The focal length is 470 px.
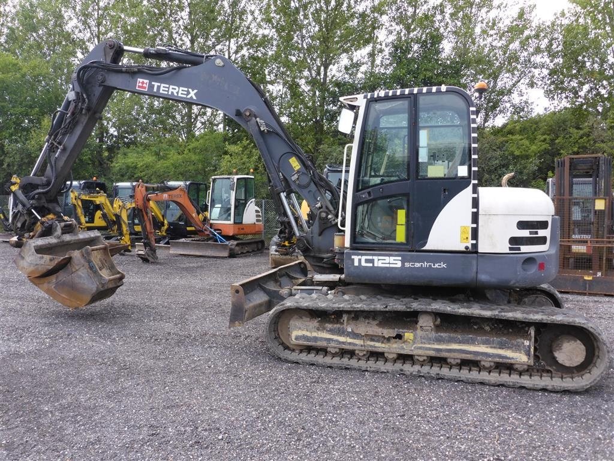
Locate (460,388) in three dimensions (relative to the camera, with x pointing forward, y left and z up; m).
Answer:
(4.07, -1.33, -1.37)

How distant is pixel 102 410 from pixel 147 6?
70.3 ft

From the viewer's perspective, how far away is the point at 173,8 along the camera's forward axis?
69.4 ft

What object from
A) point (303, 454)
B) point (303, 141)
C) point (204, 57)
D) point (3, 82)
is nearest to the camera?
point (303, 454)

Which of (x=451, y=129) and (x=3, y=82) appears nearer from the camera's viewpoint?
(x=451, y=129)

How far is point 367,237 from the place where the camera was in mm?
4578

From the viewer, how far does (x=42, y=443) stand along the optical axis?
10.5 ft

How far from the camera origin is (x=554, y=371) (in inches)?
162

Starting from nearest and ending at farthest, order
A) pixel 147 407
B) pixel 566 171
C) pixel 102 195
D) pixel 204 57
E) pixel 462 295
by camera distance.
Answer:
pixel 147 407
pixel 462 295
pixel 204 57
pixel 566 171
pixel 102 195

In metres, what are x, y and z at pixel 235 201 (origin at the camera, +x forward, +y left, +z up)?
(14.89, 2.27, 0.92)

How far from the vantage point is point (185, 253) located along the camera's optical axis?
45.6 feet

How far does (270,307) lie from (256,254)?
9633 millimetres

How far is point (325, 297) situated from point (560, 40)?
2296 centimetres

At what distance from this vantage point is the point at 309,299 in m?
4.72

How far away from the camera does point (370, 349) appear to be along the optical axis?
14.8 ft

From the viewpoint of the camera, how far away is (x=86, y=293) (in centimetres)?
601

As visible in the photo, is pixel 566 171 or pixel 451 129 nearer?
pixel 451 129

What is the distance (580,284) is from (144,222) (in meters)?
9.96

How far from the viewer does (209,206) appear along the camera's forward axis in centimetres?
1559

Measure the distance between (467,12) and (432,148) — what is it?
22.1m

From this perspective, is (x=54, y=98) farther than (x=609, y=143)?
Yes

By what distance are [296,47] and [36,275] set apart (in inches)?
634

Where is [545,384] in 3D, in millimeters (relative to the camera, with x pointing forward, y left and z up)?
(3990, -2030, -1307)
